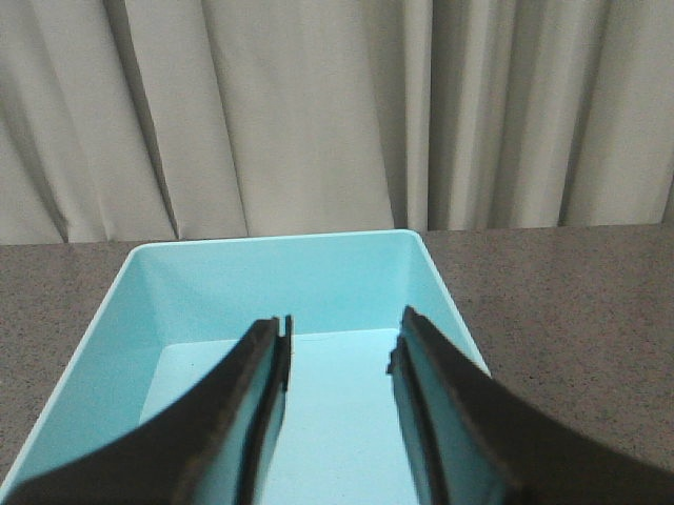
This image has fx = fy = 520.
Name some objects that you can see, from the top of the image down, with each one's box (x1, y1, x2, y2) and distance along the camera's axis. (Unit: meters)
- beige curtain: [0, 0, 674, 243], 0.583 m
- light blue plastic bin: [0, 230, 487, 505], 0.456 m

